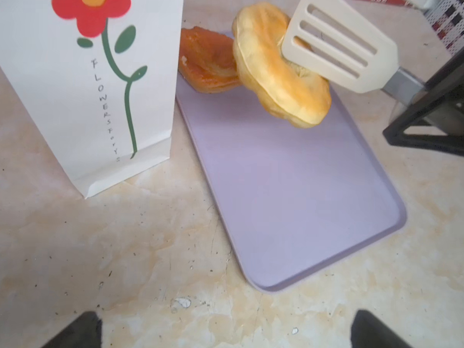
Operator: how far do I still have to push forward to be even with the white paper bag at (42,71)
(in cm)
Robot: Roughly 9.8 centimeters.
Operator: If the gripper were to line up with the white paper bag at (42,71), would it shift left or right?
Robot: Left.
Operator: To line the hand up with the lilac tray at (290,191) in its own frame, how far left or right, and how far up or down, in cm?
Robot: Right 9.1 centimeters / down 8.3 centimeters.
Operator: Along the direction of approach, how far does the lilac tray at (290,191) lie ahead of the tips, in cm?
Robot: Roughly 24.5 centimeters.
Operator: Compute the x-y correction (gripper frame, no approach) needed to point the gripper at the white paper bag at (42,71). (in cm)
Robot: Left 10.3 centimeters / up 7.3 centimeters.
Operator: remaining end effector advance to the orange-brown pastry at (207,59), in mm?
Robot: Roughly 337 millimeters.
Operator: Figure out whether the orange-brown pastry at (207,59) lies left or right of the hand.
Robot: Left.
